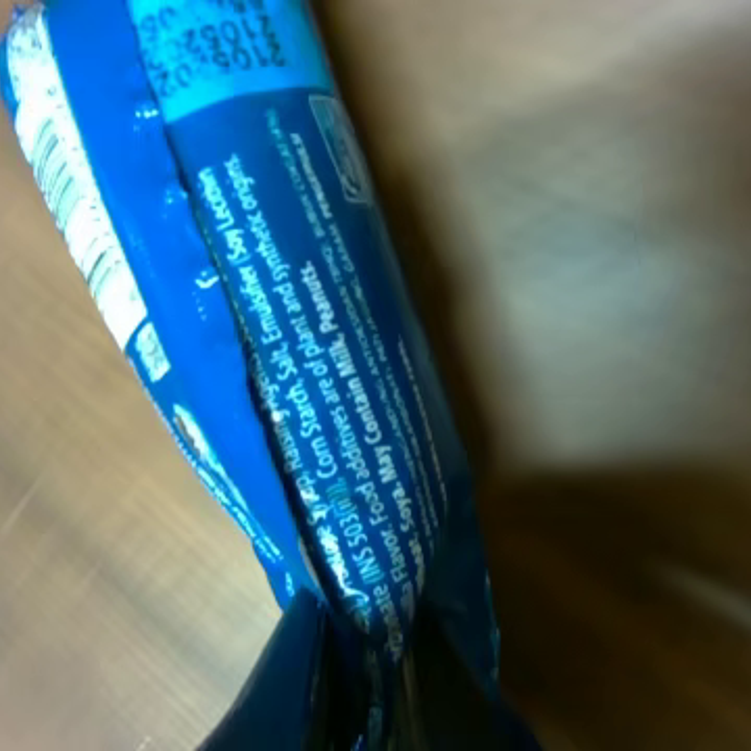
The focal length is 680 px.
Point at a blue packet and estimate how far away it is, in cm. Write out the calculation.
Pixel: (188, 142)
Opposite edges: (154, 398), (410, 303)
Apparent size = sqrt((410 - 154)**2 + (398 - 303)**2) = 273 px
Physical size ~ 3.5 cm
Depth = focal length * physical size / apparent size = 680 * 3.5 / 273 = 8.7 cm
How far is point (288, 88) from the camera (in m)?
0.08
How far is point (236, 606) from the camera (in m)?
0.14
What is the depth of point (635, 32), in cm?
8.7
